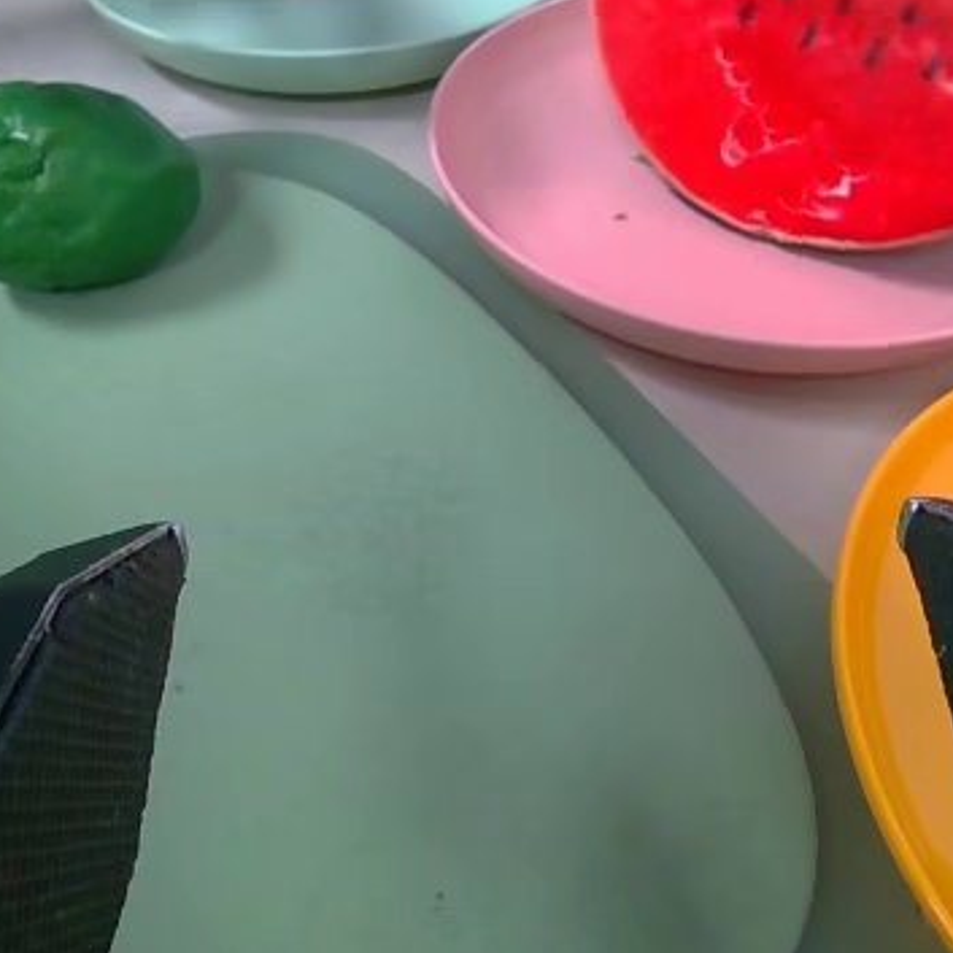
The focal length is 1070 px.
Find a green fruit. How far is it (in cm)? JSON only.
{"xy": [44, 182], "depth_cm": 25.6}
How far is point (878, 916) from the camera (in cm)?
17.5
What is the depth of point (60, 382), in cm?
26.6
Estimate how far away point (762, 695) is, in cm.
20.2
